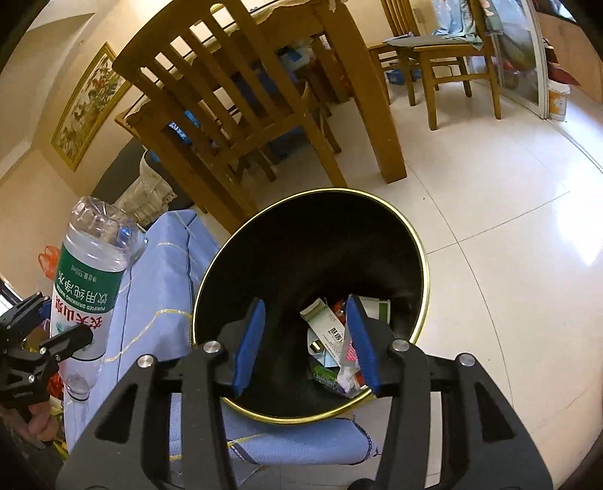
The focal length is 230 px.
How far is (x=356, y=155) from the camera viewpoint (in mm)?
1060

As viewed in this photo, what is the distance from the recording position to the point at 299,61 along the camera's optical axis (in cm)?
119.2

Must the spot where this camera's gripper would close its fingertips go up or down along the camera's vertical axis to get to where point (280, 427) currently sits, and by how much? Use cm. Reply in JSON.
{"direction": "down", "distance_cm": 13.6}

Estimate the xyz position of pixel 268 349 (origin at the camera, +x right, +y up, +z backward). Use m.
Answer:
(-0.052, -0.155, -0.312)

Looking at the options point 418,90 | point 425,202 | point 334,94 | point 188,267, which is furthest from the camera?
point 334,94

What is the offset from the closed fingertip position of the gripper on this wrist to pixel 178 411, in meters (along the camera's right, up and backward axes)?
(-0.105, -0.102, -0.003)

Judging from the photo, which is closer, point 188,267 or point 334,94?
point 188,267

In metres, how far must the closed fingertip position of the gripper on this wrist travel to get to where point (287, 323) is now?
0.257

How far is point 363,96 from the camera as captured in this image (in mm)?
591

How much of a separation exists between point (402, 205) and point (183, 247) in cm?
69.3

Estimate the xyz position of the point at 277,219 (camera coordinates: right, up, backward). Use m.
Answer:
(-0.034, 0.031, -0.290)

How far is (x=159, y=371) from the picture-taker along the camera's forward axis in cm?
6.4

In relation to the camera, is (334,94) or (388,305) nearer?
(388,305)

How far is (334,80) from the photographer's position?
1.509 m

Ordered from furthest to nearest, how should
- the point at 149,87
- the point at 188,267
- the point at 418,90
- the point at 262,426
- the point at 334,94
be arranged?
the point at 334,94 > the point at 418,90 > the point at 149,87 > the point at 188,267 > the point at 262,426

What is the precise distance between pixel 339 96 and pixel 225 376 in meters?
2.005

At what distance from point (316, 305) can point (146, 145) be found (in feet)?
2.690

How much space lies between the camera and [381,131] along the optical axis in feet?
2.232

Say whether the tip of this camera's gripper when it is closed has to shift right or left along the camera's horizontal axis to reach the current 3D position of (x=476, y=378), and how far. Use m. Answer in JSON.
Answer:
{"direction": "right", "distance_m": 0.058}

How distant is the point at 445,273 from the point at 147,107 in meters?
1.061

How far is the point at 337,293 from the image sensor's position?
1.255 feet

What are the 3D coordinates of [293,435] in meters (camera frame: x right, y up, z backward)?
(-0.010, -0.174, -0.157)

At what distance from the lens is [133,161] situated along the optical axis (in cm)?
187.8

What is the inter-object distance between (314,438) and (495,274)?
59.9 centimetres

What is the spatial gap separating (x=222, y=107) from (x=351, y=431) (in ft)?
2.534

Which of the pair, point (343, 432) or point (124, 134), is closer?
point (343, 432)

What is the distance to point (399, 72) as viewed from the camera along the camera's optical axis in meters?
1.300
